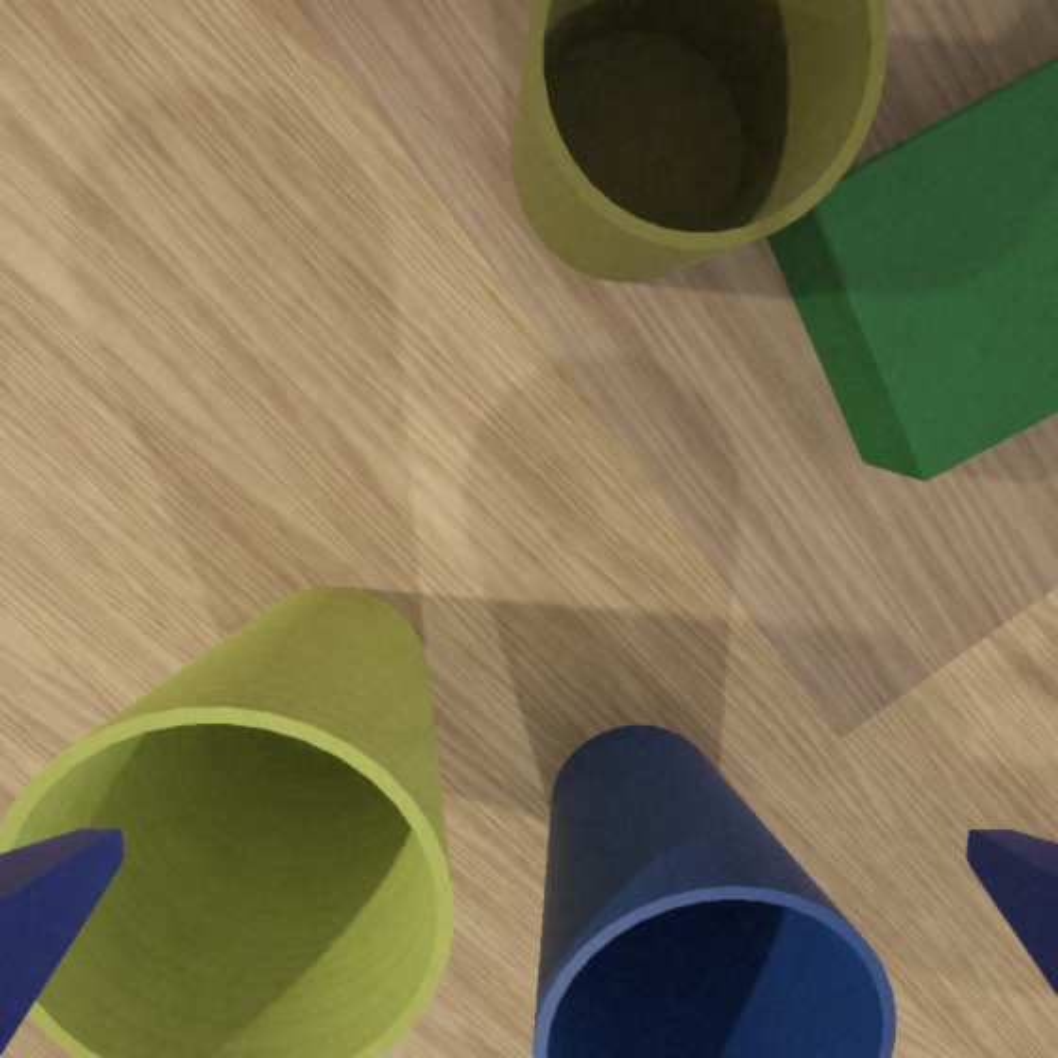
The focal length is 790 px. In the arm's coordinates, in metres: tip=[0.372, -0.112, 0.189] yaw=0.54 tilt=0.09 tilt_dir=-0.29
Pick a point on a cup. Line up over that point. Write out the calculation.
Cup: at (259, 847)
Where the gripper would land: (508, 556)
Gap right in the picture ≈ -0.067 m
Gap up in the picture ≈ -0.066 m
Picture right, in the arm's axes = (cos(yaw), sin(yaw)) = (cos(0.54), sin(0.54)) = (0.858, 0.514)
Picture up, in the arm's axes = (-sin(yaw), cos(yaw)) = (-0.514, 0.858)
Move = gap right · picture right + gap up · picture up = -0.067 · (0.858, 0.514) + (-0.066) · (-0.514, 0.858) = (-0.024, -0.091) m
Goal = tip + move = (0.372, -0.112) + (-0.024, -0.091) = (0.348, -0.203) m
Length of the move = √((-0.024)² + (-0.091)²) = 0.094 m
Lined up before the move (within 0.02 m)? 0.094 ≥ 0.02, so no
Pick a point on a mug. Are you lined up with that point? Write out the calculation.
Mug: at (686, 123)
Where the gripper would land: (508, 556)
Gap right in the picture ≈ 0.049 m
Gap up in the picture ≈ 0.121 m
Picture right, in the arm's axes = (cos(yaw), sin(yaw)) = (cos(0.54), sin(0.54)) = (0.858, 0.514)
Picture up, in the arm's axes = (-sin(yaw), cos(yaw)) = (-0.514, 0.858)
Move = gap right · picture right + gap up · picture up = 0.049 · (0.858, 0.514) + 0.121 · (-0.514, 0.858) = (-0.020, 0.129) m
Goal = tip + move = (0.372, -0.112) + (-0.020, 0.129) = (0.352, 0.017) m
Length of the move = √((-0.020)² + 0.129²) = 0.131 m
Lined up (within 0.02 m)? 0.131 ≥ 0.02, so no
